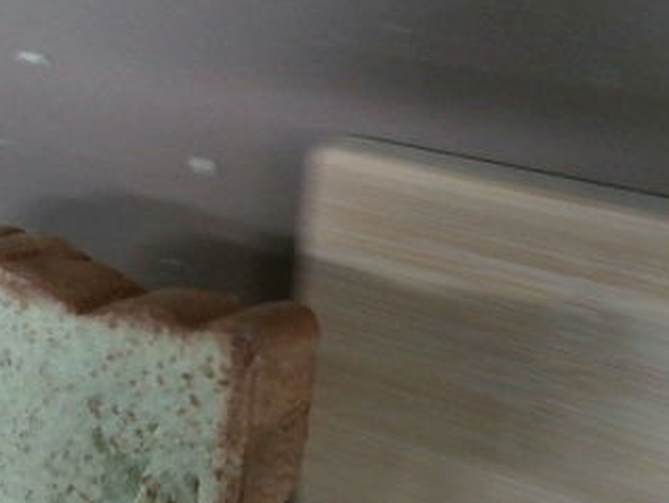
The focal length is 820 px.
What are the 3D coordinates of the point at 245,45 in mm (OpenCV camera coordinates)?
(-23, -53, 210)

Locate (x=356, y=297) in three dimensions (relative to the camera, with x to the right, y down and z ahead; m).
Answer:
(0.005, 0.012, 0.206)

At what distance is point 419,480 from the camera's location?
216mm

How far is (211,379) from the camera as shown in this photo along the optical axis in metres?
0.139

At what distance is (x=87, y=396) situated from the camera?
16.0cm

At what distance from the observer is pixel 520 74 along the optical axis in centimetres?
18.7

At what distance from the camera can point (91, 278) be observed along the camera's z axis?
0.169m

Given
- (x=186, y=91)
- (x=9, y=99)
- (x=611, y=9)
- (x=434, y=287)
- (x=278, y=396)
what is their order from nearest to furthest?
1. (x=278, y=396)
2. (x=611, y=9)
3. (x=434, y=287)
4. (x=186, y=91)
5. (x=9, y=99)

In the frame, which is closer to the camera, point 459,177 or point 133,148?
point 459,177

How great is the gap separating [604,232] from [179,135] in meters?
0.115

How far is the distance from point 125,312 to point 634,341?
11.0 centimetres

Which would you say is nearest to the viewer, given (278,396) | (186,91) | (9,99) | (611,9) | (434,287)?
(278,396)

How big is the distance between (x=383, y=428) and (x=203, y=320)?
0.087 meters

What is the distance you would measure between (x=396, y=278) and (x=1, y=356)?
0.308 feet

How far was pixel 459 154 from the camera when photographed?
19.8cm

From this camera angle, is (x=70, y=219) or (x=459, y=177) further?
(x=70, y=219)

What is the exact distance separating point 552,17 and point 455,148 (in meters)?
0.036

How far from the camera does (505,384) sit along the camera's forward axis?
0.649ft

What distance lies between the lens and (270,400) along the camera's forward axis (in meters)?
0.142

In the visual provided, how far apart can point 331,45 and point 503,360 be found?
0.087 metres

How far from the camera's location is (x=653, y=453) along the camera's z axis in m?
0.189

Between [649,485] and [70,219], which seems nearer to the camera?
[649,485]

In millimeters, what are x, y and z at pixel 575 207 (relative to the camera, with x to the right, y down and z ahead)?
(51, -9, 179)
